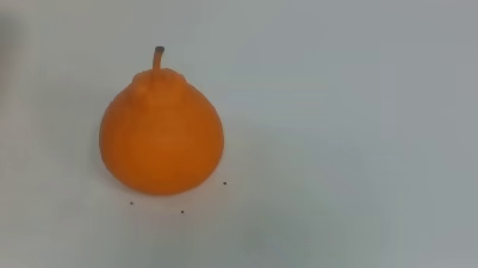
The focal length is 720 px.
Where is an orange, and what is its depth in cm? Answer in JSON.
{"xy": [160, 135], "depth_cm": 46.6}
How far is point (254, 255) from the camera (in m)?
0.47
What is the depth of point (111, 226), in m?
0.48
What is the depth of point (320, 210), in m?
0.49
